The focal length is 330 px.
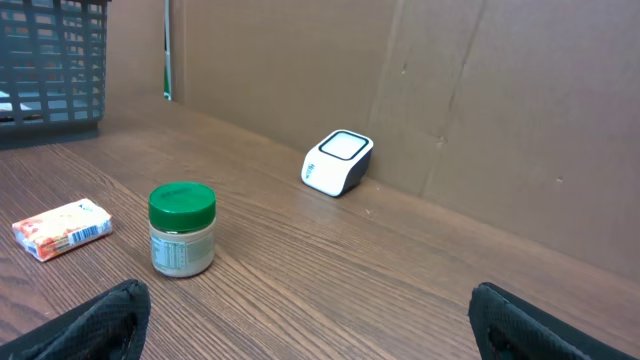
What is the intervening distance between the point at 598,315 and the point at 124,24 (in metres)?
1.229

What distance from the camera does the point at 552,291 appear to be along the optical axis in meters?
0.430

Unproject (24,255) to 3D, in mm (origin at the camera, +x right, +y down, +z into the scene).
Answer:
(-308, 81, 339)

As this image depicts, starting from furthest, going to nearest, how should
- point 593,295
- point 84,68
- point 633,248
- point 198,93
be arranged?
1. point 198,93
2. point 84,68
3. point 633,248
4. point 593,295

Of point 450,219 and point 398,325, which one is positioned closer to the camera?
point 398,325

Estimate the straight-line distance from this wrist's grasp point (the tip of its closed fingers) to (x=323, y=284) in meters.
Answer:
0.291

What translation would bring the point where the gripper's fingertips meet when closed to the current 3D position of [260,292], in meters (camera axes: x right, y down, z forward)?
(-0.060, 0.087, 0.251)

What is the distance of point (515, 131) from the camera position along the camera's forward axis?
1.710ft

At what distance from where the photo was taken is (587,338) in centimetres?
6.4

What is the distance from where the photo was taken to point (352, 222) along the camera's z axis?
1.671 ft

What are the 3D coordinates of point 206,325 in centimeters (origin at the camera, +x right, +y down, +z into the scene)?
(-10.2, 13.6, 29.8)

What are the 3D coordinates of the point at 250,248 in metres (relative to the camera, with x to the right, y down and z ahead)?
(-0.084, 0.088, 0.409)

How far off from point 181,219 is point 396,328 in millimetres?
243

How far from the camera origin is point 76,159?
546mm

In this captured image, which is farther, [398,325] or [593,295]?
[593,295]

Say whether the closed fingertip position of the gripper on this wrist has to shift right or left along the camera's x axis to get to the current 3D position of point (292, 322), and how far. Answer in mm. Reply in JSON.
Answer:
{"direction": "left", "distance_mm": 24}

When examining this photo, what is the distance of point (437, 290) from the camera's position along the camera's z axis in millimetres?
396

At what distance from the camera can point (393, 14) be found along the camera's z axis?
581 millimetres

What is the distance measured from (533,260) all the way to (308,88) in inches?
21.04

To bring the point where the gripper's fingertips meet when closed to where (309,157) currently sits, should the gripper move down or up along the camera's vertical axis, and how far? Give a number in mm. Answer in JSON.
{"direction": "up", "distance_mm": 73}

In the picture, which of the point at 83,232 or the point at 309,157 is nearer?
the point at 83,232

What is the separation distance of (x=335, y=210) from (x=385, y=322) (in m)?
0.224

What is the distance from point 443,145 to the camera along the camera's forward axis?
0.590 m

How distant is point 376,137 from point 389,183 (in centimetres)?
9.8

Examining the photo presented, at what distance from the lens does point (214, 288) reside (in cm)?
34.0

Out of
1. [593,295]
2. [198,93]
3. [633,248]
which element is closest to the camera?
[593,295]

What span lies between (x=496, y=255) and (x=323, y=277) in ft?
0.937
